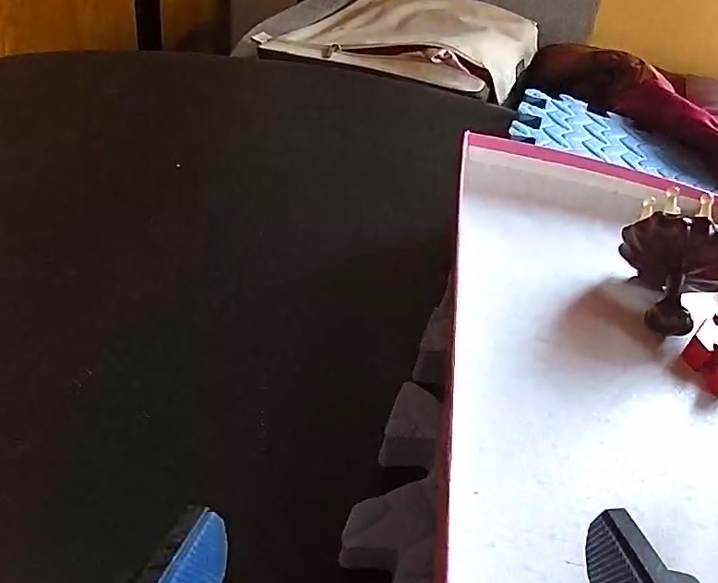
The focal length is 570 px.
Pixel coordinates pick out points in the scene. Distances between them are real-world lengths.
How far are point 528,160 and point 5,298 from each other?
0.31 metres

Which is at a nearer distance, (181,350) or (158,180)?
(181,350)

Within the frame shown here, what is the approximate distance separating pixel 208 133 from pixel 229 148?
0.04m

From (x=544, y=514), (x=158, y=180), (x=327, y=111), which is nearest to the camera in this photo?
(x=544, y=514)

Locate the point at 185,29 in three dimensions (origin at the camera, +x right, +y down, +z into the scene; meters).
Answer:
(-0.404, -0.611, 1.174)

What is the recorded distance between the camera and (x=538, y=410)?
0.691ft

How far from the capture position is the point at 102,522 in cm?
18.2

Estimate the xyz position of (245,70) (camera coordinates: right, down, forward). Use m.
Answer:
(-0.112, -0.217, 0.519)

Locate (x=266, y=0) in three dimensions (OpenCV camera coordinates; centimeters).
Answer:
(-24.8, -75.5, 131.6)

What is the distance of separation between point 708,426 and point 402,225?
0.645 ft

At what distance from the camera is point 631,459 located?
0.640 ft

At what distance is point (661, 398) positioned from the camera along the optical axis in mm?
219

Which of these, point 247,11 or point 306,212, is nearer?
point 306,212

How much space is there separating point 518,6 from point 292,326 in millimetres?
878

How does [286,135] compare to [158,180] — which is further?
[286,135]

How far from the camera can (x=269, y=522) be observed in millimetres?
187

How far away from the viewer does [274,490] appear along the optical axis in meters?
0.20

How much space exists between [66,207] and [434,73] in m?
0.38

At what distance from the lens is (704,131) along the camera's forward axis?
0.41 m

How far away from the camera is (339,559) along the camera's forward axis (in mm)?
177

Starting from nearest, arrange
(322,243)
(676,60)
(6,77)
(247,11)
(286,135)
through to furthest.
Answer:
1. (322,243)
2. (286,135)
3. (6,77)
4. (676,60)
5. (247,11)

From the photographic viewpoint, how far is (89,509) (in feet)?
0.61

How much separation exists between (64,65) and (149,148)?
29.0 cm
